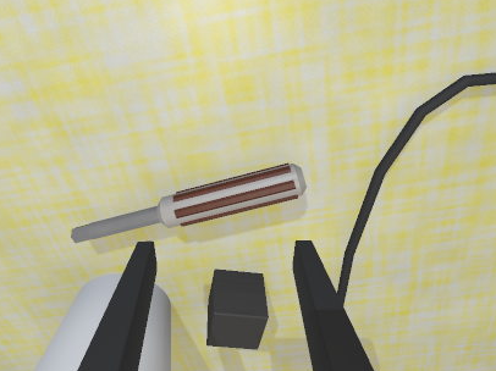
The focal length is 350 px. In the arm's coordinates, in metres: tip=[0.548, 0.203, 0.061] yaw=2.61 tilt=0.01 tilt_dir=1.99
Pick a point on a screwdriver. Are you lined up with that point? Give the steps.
Screwdriver: pixel (207, 201)
Going straight down, the gripper lands at: (224, 203)
Offset right in the image ≈ -0.008 m
Offset up in the image ≈ -0.001 m
Image right, in the arm's axes = (cos(yaw), sin(yaw)) = (cos(2.61), sin(2.61)) = (-0.862, 0.507)
Image up, in the arm's axes = (-sin(yaw), cos(yaw)) = (-0.507, -0.862)
Move = offset right · image right + offset up · image up = -0.008 · (-0.862, 0.507) + (-0.001) · (-0.507, -0.862) = (0.007, -0.003) m
New position = tip + move = (0.548, 0.203) + (0.007, -0.003) = (0.555, 0.200) m
Distance to move = √(0.007² + (-0.003)²) = 0.008 m
Lined up (within 0.02 m)? 0.008 < 0.02, so yes
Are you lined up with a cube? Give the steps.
Cube: pixel (236, 310)
Going straight down, the gripper lands at: (224, 203)
Offset right in the image ≈ 0.006 m
Offset up in the image ≈ -0.065 m
Image right, in the arm's axes = (cos(yaw), sin(yaw)) = (cos(2.61), sin(2.61)) = (-0.862, 0.507)
Image up, in the arm's axes = (-sin(yaw), cos(yaw)) = (-0.507, -0.862)
Move = offset right · image right + offset up · image up = 0.006 · (-0.862, 0.507) + (-0.065) · (-0.507, -0.862) = (0.028, 0.059) m
New position = tip + move = (0.548, 0.203) + (0.028, 0.059) = (0.576, 0.262) m
Distance to move = √(0.028² + 0.059²) = 0.065 m
Lined up (within 0.02 m)? 0.065 ≥ 0.02, so no
